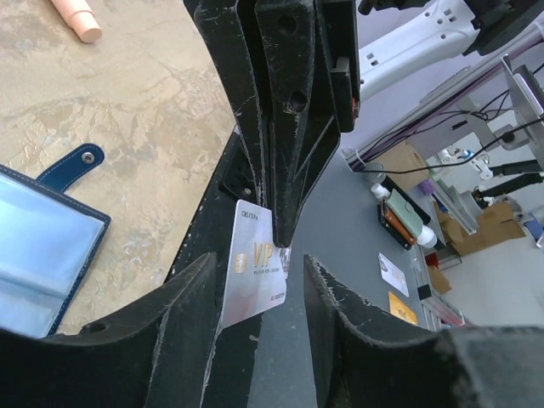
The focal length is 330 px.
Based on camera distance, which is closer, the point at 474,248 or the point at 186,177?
the point at 186,177

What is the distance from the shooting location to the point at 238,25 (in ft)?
0.445

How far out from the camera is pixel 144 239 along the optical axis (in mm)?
309

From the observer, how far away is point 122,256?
0.937 ft

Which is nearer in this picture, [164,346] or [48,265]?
[164,346]

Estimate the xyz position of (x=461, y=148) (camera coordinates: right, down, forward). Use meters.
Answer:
(0.666, -0.212, 1.193)

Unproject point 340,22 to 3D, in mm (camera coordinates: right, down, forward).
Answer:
(30, -87, 155)

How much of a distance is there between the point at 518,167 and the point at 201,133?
1298 mm

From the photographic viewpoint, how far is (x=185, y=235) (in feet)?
1.140

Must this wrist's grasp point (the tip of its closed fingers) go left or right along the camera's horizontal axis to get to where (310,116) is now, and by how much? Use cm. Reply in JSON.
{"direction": "right", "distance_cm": 2.7}

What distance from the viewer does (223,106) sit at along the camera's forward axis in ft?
1.731

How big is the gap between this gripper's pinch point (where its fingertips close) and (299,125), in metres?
0.066

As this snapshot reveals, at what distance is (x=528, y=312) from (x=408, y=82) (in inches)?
90.43

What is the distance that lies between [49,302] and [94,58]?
287 mm

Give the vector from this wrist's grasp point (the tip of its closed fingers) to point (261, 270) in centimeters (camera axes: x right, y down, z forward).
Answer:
(0.0, 0.8, 1.9)

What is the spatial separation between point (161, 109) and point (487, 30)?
1.323 feet

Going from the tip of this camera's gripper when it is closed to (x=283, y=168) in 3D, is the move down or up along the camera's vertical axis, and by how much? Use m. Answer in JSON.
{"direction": "up", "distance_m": 0.044}

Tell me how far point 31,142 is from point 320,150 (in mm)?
246

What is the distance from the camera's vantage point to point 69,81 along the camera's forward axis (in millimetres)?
335

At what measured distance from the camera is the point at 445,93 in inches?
26.02

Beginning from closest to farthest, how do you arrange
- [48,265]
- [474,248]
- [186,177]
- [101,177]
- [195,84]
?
[48,265]
[101,177]
[186,177]
[195,84]
[474,248]

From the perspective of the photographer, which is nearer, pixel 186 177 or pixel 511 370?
pixel 511 370

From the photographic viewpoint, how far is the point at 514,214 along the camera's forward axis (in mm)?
2547

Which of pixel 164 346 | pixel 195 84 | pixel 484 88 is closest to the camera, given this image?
pixel 164 346

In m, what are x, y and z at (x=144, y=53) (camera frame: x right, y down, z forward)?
(-0.182, -0.209, 0.447)

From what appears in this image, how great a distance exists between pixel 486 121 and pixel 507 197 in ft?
7.751

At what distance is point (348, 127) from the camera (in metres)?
0.202
